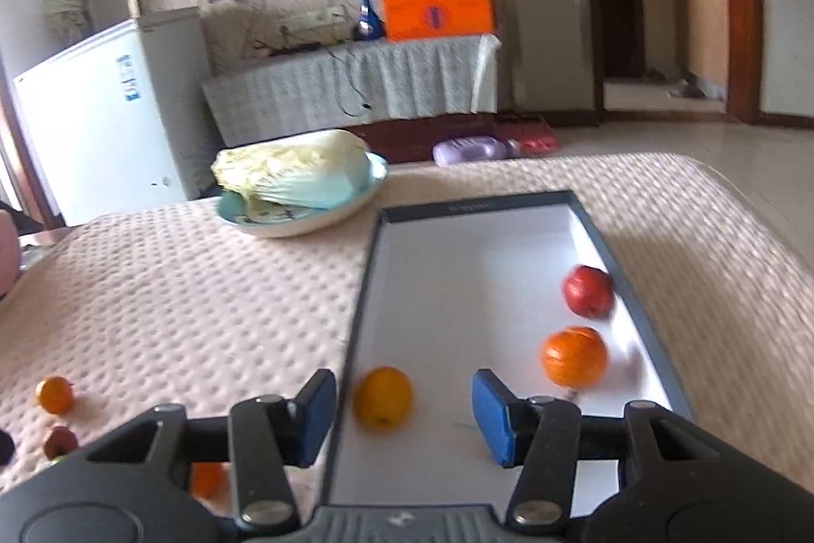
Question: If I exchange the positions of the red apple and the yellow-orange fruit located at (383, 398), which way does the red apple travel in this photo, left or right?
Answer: left

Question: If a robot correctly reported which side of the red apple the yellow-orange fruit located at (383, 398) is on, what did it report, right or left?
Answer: left

